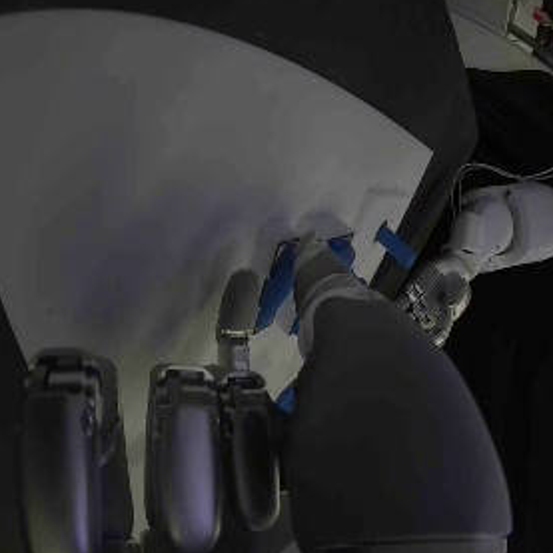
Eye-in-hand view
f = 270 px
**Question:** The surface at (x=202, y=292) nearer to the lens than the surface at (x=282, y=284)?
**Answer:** Yes.

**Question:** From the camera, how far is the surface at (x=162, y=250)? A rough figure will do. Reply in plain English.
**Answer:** The z-distance from the camera to the surface at (x=162, y=250) is 11 centimeters.

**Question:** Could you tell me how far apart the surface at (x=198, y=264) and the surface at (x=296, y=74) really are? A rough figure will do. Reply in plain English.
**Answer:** From the surface at (x=198, y=264) to the surface at (x=296, y=74) it is 8 centimeters.

